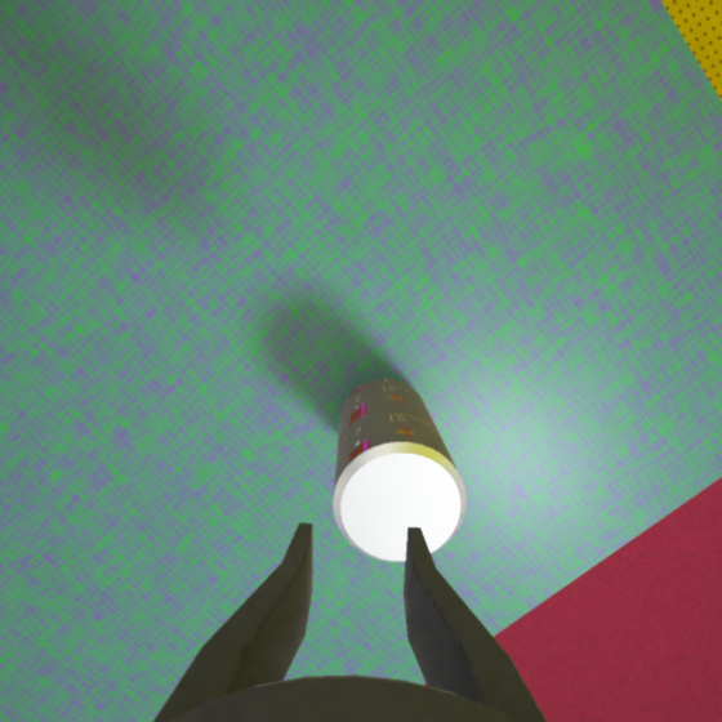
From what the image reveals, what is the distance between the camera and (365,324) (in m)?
0.315

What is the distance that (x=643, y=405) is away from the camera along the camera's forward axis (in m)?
0.332

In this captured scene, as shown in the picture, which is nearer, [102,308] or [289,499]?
[102,308]

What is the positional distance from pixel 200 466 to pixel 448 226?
25.5 cm

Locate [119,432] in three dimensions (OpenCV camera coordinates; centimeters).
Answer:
(-18.3, 5.4, 33.0)

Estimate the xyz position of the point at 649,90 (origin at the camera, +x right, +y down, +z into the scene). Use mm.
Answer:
(187, -175, 284)

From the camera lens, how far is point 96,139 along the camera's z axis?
11.21 inches

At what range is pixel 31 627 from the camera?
36.8cm

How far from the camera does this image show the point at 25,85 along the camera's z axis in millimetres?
277

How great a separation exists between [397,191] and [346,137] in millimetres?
48

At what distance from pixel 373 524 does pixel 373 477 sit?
0.082ft

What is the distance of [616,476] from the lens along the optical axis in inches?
13.60

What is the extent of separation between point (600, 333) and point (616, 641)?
5.235ft

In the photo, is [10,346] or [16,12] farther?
[10,346]

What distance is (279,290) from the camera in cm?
30.8

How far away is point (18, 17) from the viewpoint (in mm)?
268
